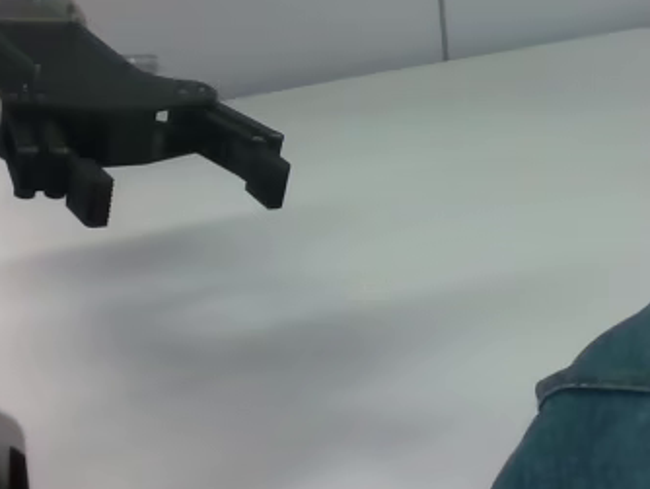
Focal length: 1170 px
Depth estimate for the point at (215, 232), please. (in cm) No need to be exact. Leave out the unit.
70

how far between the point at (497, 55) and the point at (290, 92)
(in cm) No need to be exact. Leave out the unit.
19

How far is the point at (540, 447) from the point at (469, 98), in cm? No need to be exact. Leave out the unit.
53

